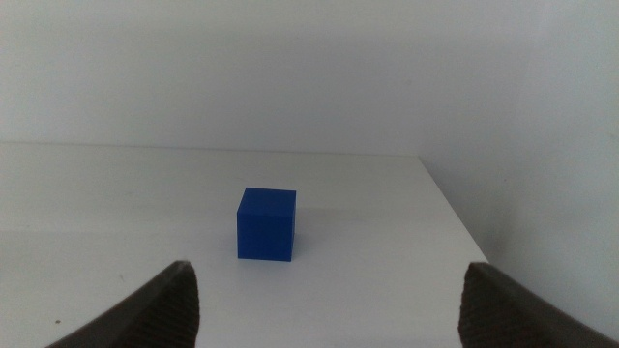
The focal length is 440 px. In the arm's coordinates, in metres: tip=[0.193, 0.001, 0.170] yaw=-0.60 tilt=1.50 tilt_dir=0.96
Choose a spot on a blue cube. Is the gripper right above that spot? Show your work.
Blue cube: pixel (266, 224)
Going straight down, the gripper lands: below the image
Offset right in the image ≈ -0.035 m
Offset up in the image ≈ 0.245 m
Image right, in the arm's axes = (cos(yaw), sin(yaw)) = (cos(-0.60), sin(-0.60)) = (0.825, -0.565)
Image up, in the arm's axes = (-sin(yaw), cos(yaw)) = (0.565, 0.825)
Move = offset right × image right + offset up × image up = -0.035 × (0.825, -0.565) + 0.245 × (0.565, 0.825) = (0.110, 0.222) m
Target = tip + move = (0.193, 0.001) + (0.110, 0.222) = (0.303, 0.223) m
Distance to move = √(0.110² + 0.222²) = 0.248 m
Lined up (within 0.02 m)? 0.248 ≥ 0.02, so no
